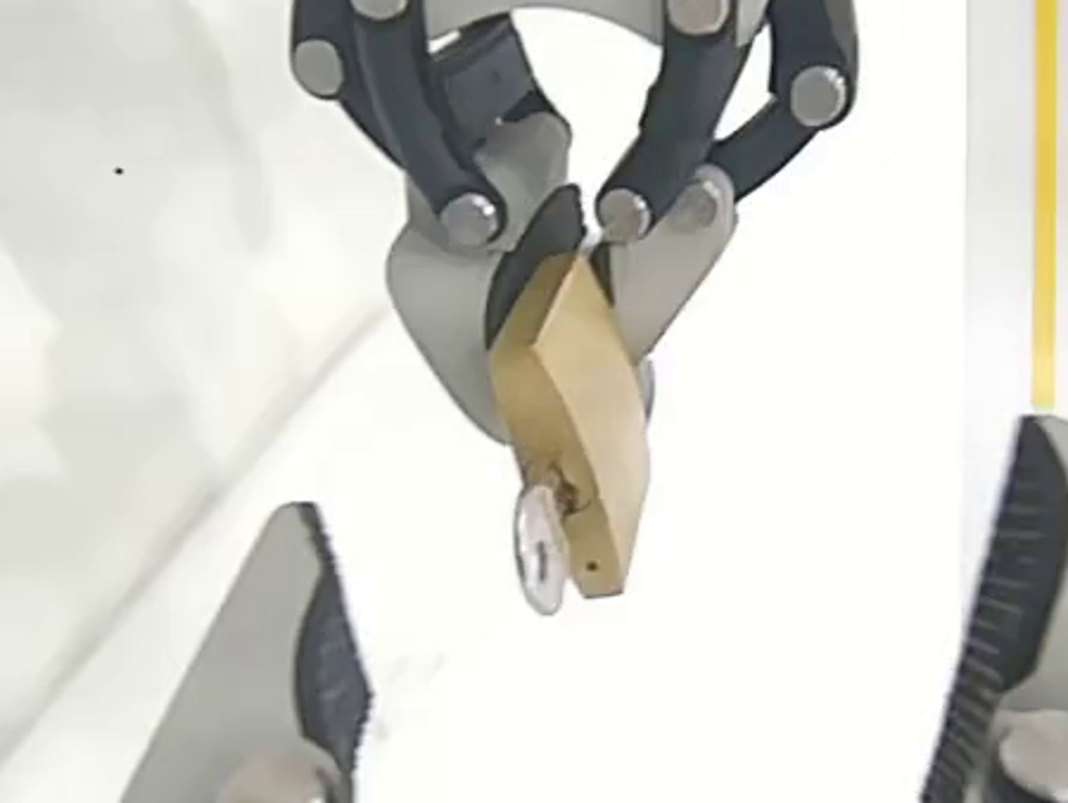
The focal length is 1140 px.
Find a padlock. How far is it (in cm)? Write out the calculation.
Location: (575, 419)
Opposite edges: (522, 285), (635, 539)
Apparent size = √((635 - 522)² + (539 - 285)²) = 278 px
Physical size ≈ 4.4 cm
Depth = focal length × physical size / apparent size = 1140 × 4.4 / 278 = 18.0 cm
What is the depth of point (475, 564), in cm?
33.0
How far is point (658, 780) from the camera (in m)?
0.39
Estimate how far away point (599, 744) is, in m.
0.37
